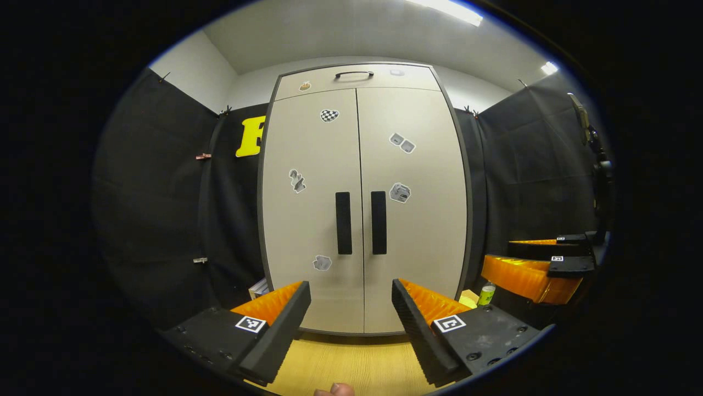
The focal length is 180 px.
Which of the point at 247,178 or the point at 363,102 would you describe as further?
the point at 247,178

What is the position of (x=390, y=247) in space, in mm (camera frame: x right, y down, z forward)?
(88, 119, 378)

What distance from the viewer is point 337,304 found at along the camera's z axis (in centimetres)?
38.2

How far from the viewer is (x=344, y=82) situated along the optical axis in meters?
0.408

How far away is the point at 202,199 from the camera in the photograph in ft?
2.705

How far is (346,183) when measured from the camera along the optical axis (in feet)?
1.290

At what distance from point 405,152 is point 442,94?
269 mm

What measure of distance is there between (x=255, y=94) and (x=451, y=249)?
5.283 feet

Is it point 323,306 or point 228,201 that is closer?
point 323,306

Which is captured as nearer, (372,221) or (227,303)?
(372,221)

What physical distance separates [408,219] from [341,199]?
159 millimetres

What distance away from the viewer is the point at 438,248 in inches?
14.43

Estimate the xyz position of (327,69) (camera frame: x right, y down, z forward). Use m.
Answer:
(-0.080, -0.488, 0.418)

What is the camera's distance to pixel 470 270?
0.955 metres

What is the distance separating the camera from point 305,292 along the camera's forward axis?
12.2cm

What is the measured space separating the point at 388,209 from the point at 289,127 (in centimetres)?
35.1

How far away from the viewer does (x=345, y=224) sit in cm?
35.4
